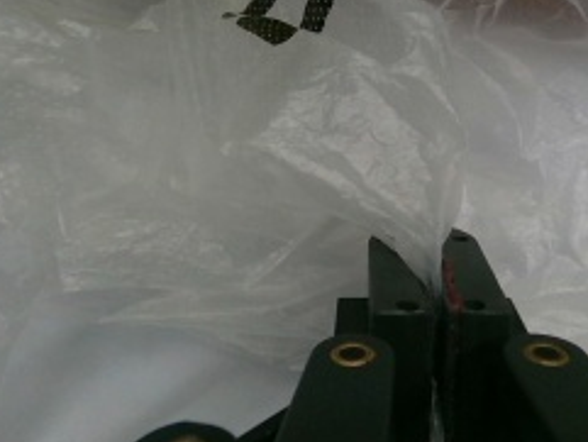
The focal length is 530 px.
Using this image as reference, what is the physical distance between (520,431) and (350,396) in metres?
0.023

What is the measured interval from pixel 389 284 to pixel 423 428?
0.024 m

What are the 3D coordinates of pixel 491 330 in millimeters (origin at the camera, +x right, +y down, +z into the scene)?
(30, 17, 76)

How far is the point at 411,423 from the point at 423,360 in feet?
0.033

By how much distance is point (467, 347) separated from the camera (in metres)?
0.077

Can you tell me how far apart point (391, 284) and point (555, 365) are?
0.030 metres

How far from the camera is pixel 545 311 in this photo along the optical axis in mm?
160

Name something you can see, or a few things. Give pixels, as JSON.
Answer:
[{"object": "bag", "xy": [215, 228]}]

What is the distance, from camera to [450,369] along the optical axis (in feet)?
0.260

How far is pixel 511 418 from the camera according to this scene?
68 mm

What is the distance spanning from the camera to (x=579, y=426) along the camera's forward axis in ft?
0.182

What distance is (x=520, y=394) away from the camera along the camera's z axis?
6.4 centimetres

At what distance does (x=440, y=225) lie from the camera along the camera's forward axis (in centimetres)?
12.0

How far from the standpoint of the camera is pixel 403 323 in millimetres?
79

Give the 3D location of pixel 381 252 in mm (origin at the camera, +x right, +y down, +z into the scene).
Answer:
(19, 7, 111)
